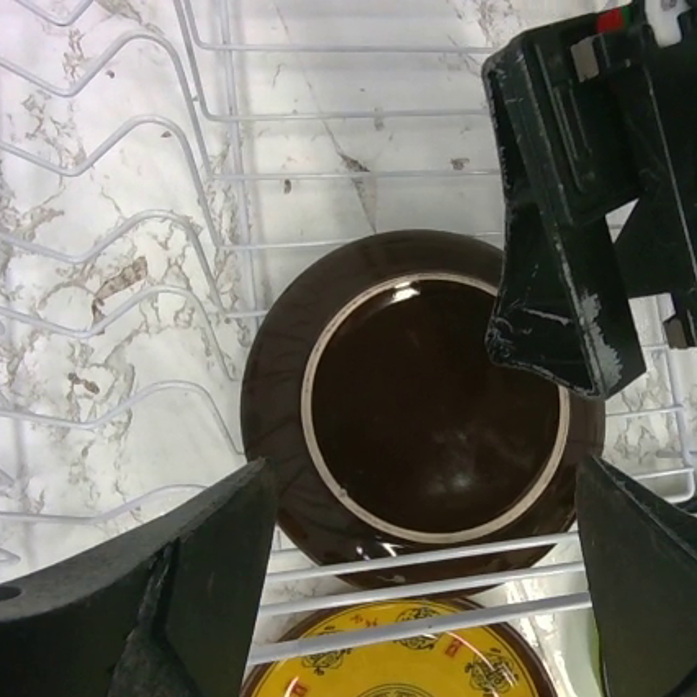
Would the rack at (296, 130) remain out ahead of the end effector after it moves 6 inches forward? Yes
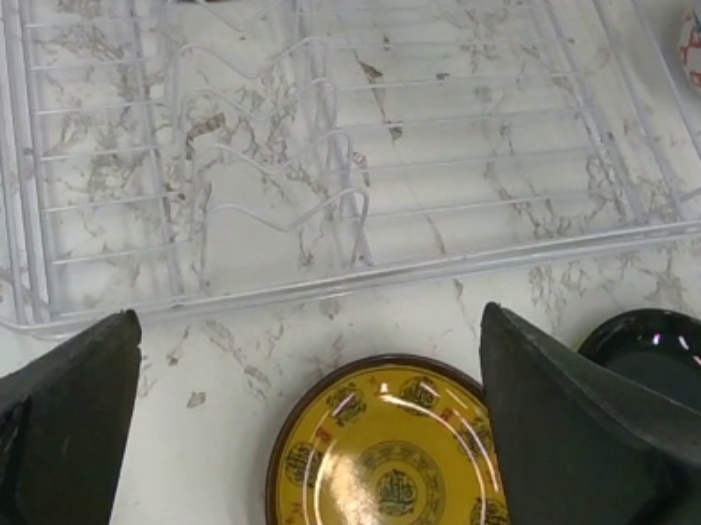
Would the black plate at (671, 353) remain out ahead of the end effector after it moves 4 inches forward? Yes
